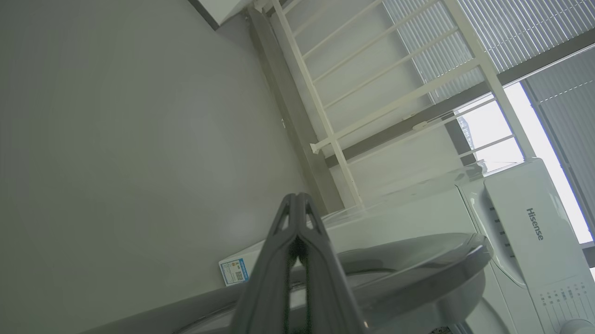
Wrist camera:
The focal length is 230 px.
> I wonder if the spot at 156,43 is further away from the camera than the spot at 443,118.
No
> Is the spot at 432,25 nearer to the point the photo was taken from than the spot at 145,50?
No
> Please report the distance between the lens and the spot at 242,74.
1257 millimeters
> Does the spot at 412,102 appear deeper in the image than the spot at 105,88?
Yes
